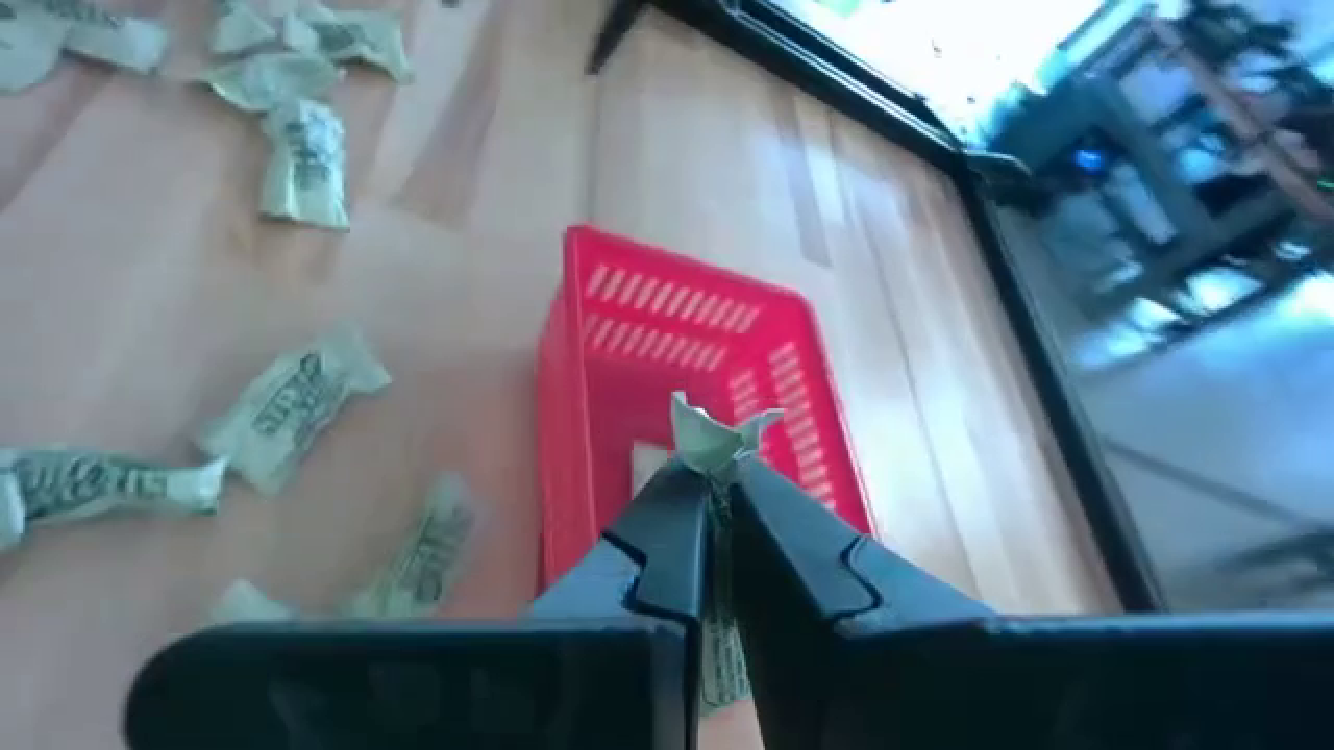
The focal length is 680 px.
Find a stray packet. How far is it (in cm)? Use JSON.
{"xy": [265, 430], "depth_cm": 19.4}
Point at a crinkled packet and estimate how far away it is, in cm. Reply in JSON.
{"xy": [63, 482], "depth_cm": 16.2}
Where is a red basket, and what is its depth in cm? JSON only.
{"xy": [663, 326], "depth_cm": 27.6}
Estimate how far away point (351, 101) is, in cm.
28.7
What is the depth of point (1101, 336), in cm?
275.8
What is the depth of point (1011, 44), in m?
3.475
